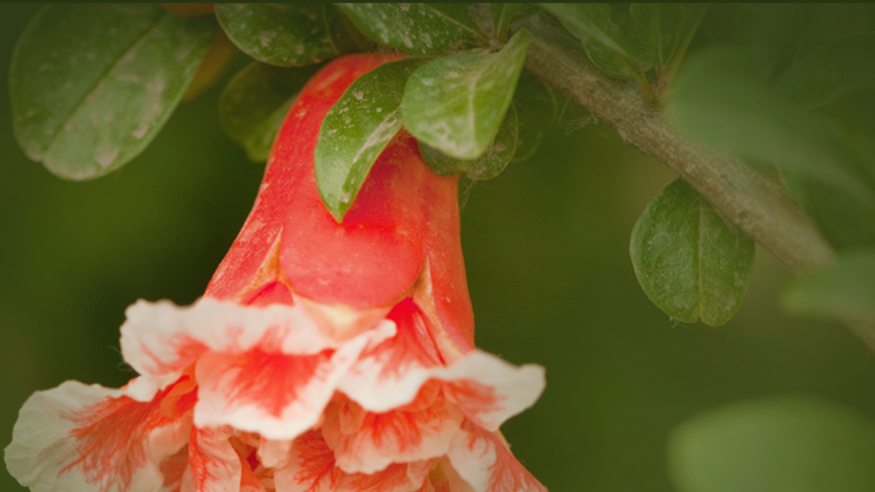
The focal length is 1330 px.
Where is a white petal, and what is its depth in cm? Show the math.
Location: (213, 332)
Edges: (122, 337), (332, 340)
Size in the image = sqrt((332 - 122)^2 + (340 - 337)^2) = 210 px
Actual size ≈ 1.7 cm
Distance = focal length * actual size / size in the image = 1330 * 1.7 / 210 = 10.8 cm
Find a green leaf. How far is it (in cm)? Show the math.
Location: (761, 123)
Edges: (680, 74), (871, 188)
Size in the image = sqrt((871 - 680)^2 + (188 - 74)^2) = 222 px
Actual size ≈ 1.7 cm
Distance = focal length * actual size / size in the image = 1330 * 1.7 / 222 = 10.2 cm
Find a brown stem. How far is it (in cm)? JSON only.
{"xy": [695, 169], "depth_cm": 11.6}
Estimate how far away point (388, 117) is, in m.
0.118
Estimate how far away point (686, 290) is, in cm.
12.6
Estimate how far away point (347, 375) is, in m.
0.107
